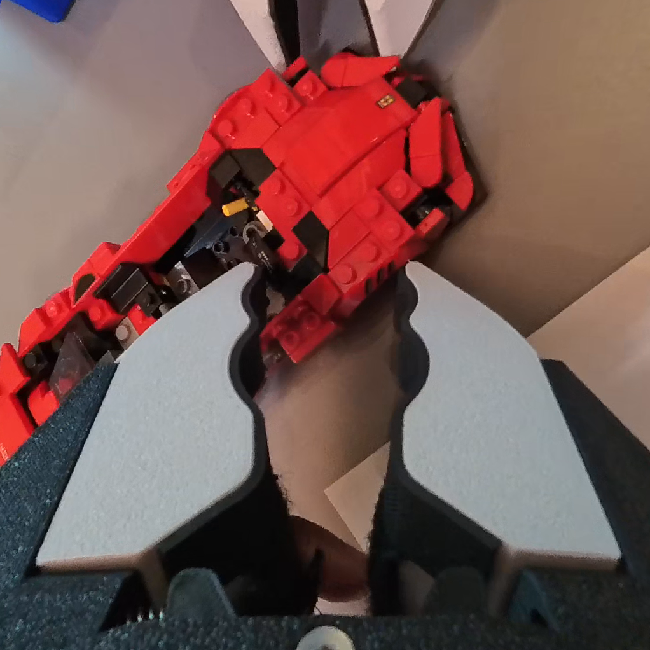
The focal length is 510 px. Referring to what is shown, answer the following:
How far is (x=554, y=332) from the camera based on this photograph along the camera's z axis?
0.437 ft

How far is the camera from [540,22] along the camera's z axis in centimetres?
13.5

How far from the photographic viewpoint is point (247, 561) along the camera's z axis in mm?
78

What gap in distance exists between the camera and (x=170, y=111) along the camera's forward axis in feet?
0.60

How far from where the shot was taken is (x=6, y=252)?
21.3 cm

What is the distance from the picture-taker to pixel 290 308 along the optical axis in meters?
0.14

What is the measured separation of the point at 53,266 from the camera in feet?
0.66

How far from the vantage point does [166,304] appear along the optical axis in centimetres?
16.2

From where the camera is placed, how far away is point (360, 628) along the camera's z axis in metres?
0.05

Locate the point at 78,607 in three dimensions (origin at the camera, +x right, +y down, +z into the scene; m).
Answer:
(-0.028, 0.032, 0.060)
